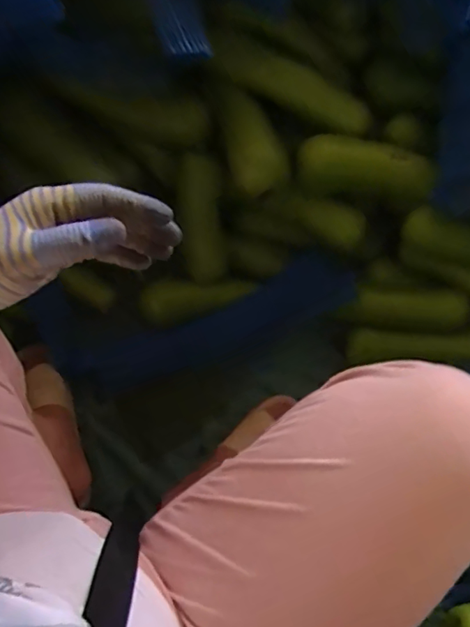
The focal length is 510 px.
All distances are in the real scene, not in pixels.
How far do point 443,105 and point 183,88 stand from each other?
317mm

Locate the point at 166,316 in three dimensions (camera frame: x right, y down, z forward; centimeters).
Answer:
(-9.8, 0.4, 74.2)

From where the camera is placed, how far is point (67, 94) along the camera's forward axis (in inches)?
23.90

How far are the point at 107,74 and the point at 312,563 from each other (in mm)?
547

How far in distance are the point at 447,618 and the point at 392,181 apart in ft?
1.56

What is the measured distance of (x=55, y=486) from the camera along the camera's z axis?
19.89 inches

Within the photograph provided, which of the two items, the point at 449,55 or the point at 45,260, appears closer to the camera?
the point at 45,260

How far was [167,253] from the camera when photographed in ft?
1.27

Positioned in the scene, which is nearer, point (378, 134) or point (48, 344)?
point (378, 134)

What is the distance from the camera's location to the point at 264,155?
596 millimetres

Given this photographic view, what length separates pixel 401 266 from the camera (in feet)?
2.27

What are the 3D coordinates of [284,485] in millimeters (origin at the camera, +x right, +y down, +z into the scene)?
(38, 128, 381)

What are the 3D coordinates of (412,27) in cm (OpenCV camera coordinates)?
(22.8, -36.7, 62.5)

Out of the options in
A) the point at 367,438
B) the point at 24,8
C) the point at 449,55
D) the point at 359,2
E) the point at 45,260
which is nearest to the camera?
the point at 45,260

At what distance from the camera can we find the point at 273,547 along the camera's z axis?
37.2 cm

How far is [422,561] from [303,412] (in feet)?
0.45

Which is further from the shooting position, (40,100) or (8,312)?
(8,312)

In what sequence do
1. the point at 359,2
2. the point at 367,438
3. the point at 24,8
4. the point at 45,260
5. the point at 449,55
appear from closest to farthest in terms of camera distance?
1. the point at 45,260
2. the point at 367,438
3. the point at 24,8
4. the point at 449,55
5. the point at 359,2

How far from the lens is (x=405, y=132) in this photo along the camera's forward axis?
0.63 metres

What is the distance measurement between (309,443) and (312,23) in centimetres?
55.0

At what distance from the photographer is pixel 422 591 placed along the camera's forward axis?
37.6 cm

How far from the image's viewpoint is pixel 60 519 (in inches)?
15.57

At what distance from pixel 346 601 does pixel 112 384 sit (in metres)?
0.46
